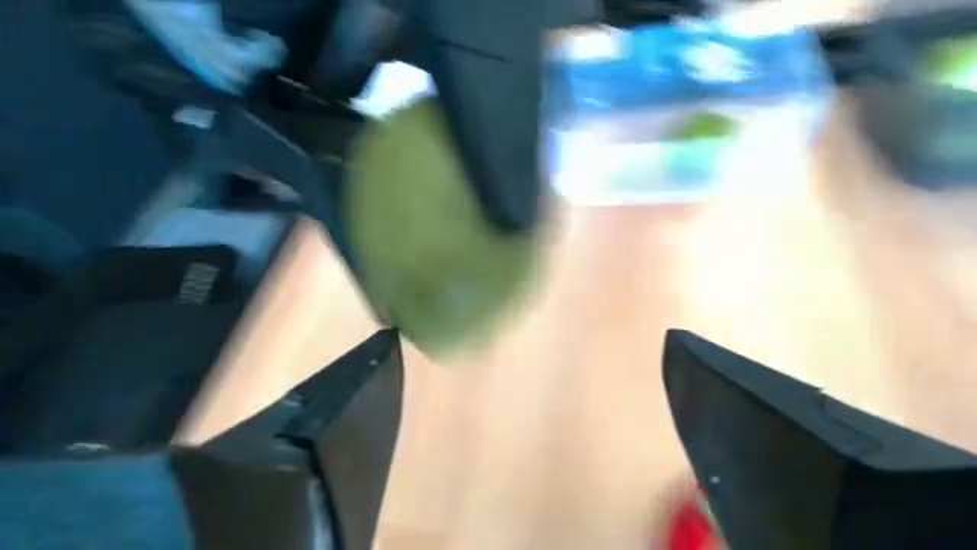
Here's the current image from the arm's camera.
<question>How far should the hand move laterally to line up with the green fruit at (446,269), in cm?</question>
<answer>1.9 left</answer>
